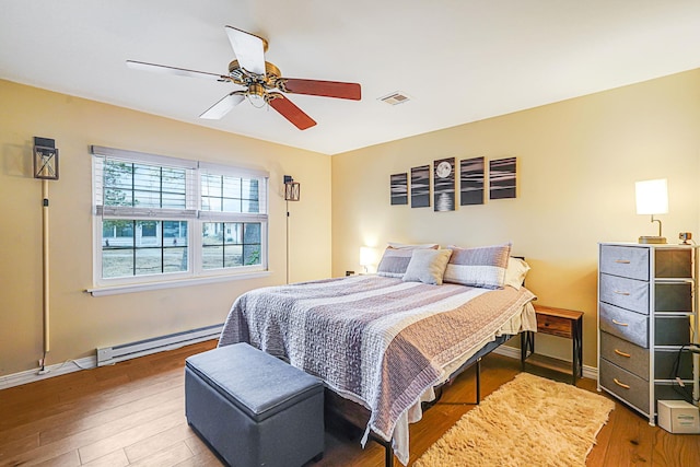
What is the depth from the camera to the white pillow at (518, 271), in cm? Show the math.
Edges: (521, 258), (511, 287)
Physical size across the line of sight ≈ 29.3 cm
Size in the image = √((521 - 511)² + (287 - 258)²) = 31 px
Focal length ≈ 310 px
Depth = focal length · physical size / size in the image = 310 · 29.3 / 31 = 293.0 cm
